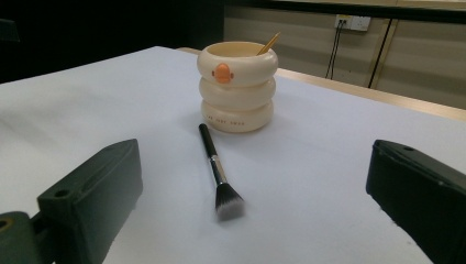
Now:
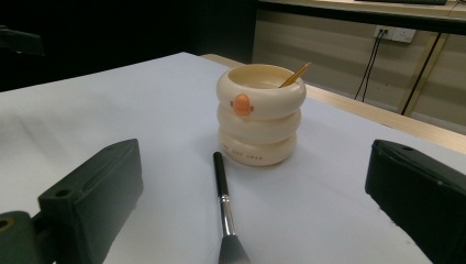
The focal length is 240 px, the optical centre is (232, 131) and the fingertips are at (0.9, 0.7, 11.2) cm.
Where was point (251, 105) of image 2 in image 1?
[231, 72]
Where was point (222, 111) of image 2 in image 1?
[204, 84]
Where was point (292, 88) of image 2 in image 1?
[266, 57]
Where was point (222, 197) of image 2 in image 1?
[212, 157]
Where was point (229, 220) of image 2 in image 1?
[221, 173]
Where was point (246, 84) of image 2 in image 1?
[225, 55]
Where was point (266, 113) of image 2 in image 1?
[245, 80]
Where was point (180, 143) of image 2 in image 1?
[166, 121]
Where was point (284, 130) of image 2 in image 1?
[261, 96]
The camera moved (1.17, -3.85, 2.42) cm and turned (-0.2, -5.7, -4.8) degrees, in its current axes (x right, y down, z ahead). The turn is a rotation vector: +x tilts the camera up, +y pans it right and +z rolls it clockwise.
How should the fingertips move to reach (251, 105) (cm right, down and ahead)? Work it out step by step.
Match in image 1: (231, 72)
Lens distortion: small
With the camera's turn undone = (231, 72) rotated by (0.2, 5.7, 4.8) degrees = (260, 72)
Disparity in y = 72 - 105 = -33 px
Pixels from centre = 72 - 131 = -59 px
Depth = (focal length * move down - pixels from centre * move ahead) / disparity = (240 * (-3.85) - (-59) * 2.42) / (-33) = (-924 - (-142.78)) / (-33) = -781.22 / (-33) = 23.7 cm
Right of the camera = (x - centre x) * depth / focal length = (251 - 232) * 23.7 / 240 = 1.9 cm
Down from the camera = (y - centre y) * depth / focal length = (105 - 131) * 23.7 / 240 = -2.6 cm
Offset = (right, down, depth) - fingertips = (1.9, -2.6, 23.7) - (0.9, 0.7, 11.2) = (1.0, -3.3, 12.5) cm
Between the fingers? no
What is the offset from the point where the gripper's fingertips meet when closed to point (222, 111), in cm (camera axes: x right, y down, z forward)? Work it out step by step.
Match in image 1: (204, 84)
Lens distortion: small
With the camera's turn undone = (204, 84) rotated by (0.2, 5.7, 4.8) degrees = (232, 82)
Disparity in y = 82 - 111 = -29 px
Pixels from centre = 82 - 131 = -49 px
Depth = (focal length * move down - pixels from centre * move ahead) / disparity = (240 * (-3.85) - (-49) * 2.42) / (-29) = (-924 - (-118.58)) / (-29) = -805.42 / (-29) = 27.8 cm
Right of the camera = (x - centre x) * depth / focal length = (222 - 232) * 27.8 / 240 = -1.2 cm
Down from the camera = (y - centre y) * depth / focal length = (111 - 131) * 27.8 / 240 = -2.3 cm
Offset = (right, down, depth) - fingertips = (-1.2, -2.3, 27.8) - (0.9, 0.7, 11.2) = (-2.1, -3.0, 16.6) cm
Between the fingers? no
